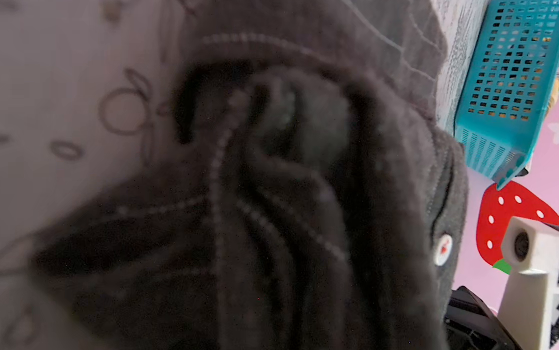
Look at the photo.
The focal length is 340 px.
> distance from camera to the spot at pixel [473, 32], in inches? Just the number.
15.5
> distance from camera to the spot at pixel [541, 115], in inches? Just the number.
14.9
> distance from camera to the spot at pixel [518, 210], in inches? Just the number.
26.0
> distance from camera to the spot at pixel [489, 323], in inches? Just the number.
8.4
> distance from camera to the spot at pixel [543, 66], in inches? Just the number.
15.6
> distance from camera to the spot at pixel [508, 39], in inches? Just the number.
17.0
